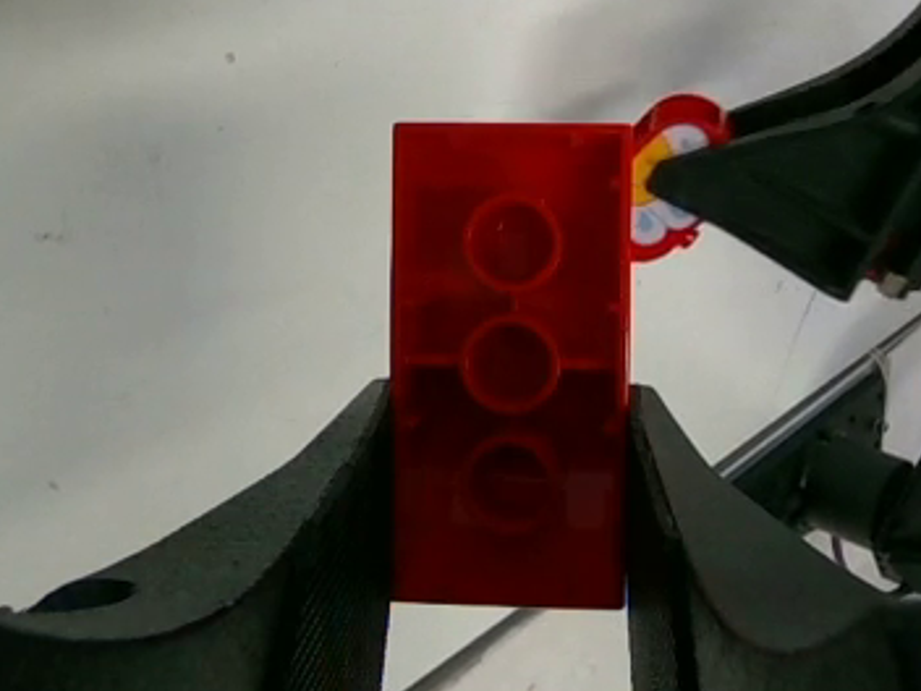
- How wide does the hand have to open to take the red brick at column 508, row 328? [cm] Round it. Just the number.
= 3
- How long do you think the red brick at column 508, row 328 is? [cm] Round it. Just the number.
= 6
